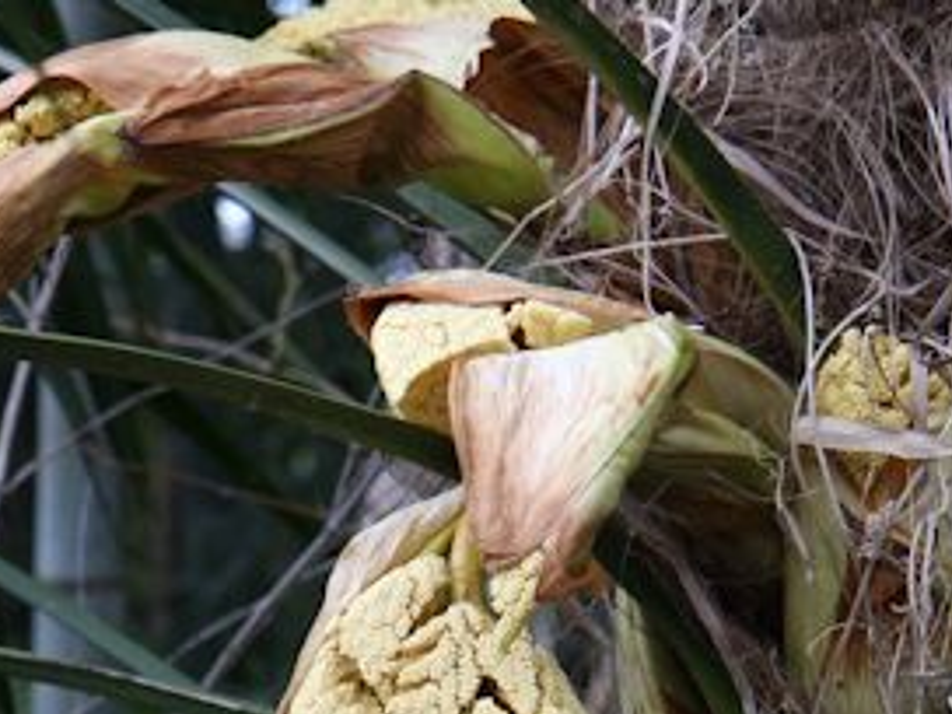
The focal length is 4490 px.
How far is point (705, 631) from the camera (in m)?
1.531
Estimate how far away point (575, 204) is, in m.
1.617
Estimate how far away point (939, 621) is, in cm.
149.5
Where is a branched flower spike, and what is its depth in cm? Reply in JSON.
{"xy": [470, 691], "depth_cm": 138.8}
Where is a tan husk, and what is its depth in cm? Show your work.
Pixel: (561, 439)
Edges: (481, 551), (652, 320)
Size in pixels = √((652 - 481)² + (551 - 320)²) = 287 px
Physical size ≈ 8.9 cm
Distance from the camera = focal length · physical size / size in pixels = 4490 · 8.9 / 287 = 139.2 cm
